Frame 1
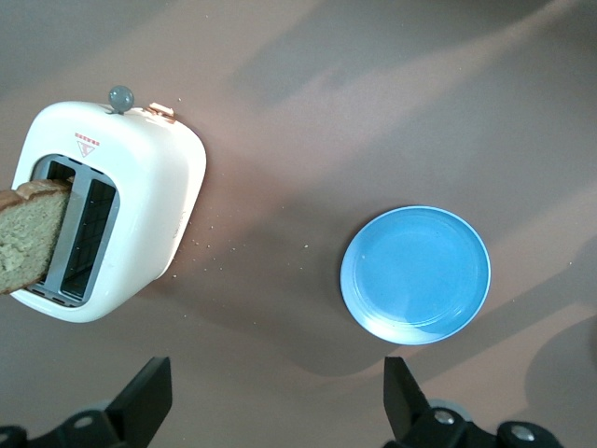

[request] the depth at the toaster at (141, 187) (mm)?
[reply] 338 millimeters.
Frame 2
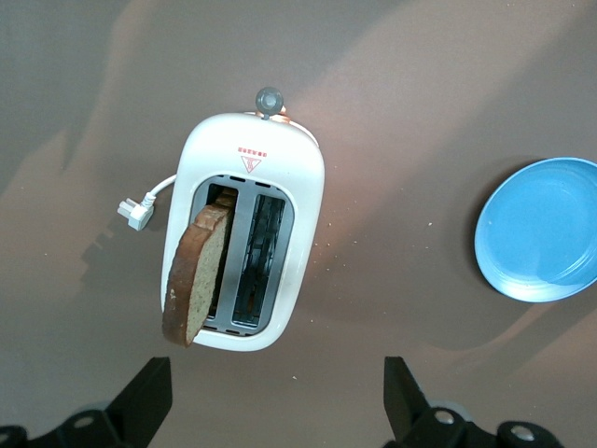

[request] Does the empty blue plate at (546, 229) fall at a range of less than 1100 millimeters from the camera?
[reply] Yes.
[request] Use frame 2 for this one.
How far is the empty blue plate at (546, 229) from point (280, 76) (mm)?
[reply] 407 millimeters.
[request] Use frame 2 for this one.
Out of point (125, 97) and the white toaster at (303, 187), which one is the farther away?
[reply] Point (125, 97).
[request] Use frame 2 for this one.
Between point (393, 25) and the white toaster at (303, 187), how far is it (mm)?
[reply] 255 millimeters.
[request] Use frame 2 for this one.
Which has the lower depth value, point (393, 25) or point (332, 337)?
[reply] Point (393, 25).
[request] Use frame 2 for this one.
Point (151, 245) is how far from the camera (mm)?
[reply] 485 millimeters.
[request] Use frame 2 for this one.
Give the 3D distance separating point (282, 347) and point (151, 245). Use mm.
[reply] 238 millimeters.
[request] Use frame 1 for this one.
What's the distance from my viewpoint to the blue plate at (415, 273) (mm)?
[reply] 506 millimeters.
